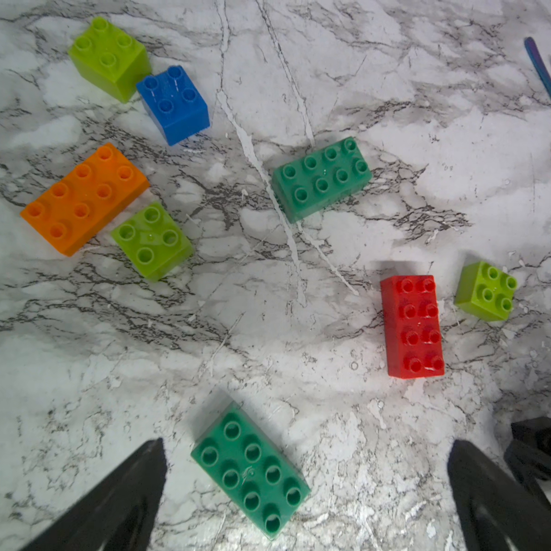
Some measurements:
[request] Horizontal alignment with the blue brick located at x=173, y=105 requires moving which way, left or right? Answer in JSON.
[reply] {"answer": "left"}
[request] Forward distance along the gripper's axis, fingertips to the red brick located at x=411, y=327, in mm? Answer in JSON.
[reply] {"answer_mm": 104}
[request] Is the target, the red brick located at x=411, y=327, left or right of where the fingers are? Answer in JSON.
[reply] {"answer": "right"}
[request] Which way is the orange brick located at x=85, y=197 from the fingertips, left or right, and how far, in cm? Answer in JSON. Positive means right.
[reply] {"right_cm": -12.7}
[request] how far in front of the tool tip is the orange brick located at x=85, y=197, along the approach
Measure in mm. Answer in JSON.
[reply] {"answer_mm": 119}
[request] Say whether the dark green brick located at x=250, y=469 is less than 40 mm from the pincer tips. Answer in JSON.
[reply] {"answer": false}
